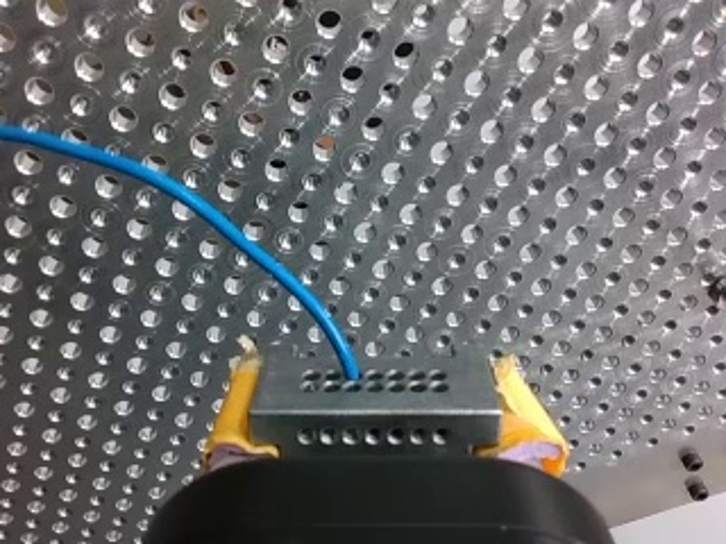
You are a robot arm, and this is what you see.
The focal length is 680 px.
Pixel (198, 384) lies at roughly 319 millimeters from the camera.
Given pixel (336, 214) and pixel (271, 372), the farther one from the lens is pixel (336, 214).
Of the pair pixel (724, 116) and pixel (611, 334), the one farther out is pixel (611, 334).
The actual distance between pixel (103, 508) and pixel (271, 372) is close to 291 millimeters.
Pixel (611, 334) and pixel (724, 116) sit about 109 millimeters from each other.
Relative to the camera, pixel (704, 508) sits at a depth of 411 millimeters.
